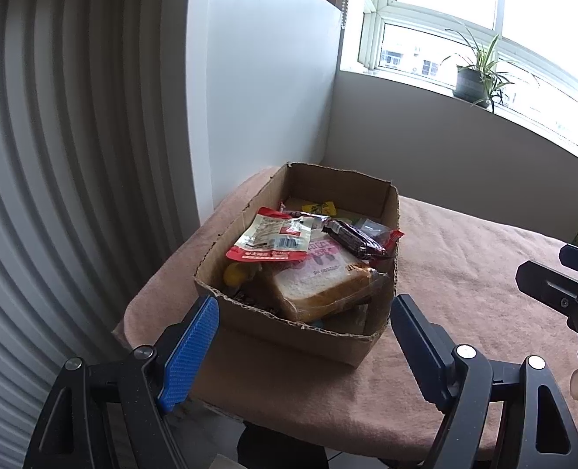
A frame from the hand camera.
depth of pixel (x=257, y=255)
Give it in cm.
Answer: 25.4 centimetres
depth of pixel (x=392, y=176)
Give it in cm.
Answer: 83.5 centimetres
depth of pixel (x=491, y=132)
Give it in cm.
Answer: 61.0 centimetres
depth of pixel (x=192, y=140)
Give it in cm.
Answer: 26.8 centimetres
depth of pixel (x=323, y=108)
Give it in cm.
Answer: 72.7 centimetres
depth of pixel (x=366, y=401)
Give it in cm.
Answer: 19.1 centimetres
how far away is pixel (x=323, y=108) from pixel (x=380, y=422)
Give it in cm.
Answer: 76.4 centimetres
